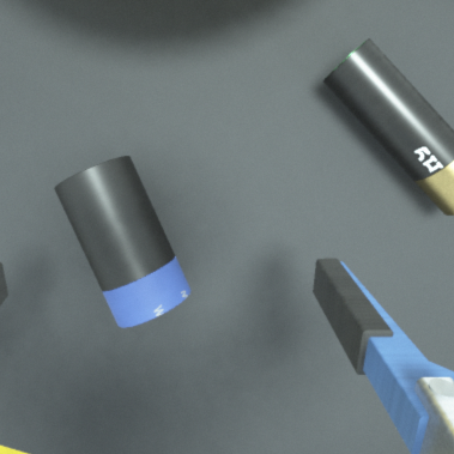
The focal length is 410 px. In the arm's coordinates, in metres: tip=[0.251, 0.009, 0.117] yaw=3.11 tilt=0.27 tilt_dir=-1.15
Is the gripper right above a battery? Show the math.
Battery: at (123, 241)
Spot straight below the gripper: (182, 244)
Gap right in the image ≈ -0.017 m
Gap up in the image ≈ 0.007 m
Image right, in the arm's axes = (cos(yaw), sin(yaw)) = (cos(3.11), sin(3.11)) = (-1.000, 0.032)
Image up, in the arm's axes = (-sin(yaw), cos(yaw)) = (-0.032, -1.000)
Move = gap right · image right + gap up · image up = -0.017 · (-1.000, 0.032) + 0.007 · (-0.032, -1.000) = (0.017, -0.008) m
New position = tip + move = (0.251, 0.009) + (0.017, -0.008) = (0.268, 0.001) m
Length of the move = √(0.017² + (-0.008)²) = 0.019 m
Lined up (within 0.02 m)? 0.019 < 0.02, so yes
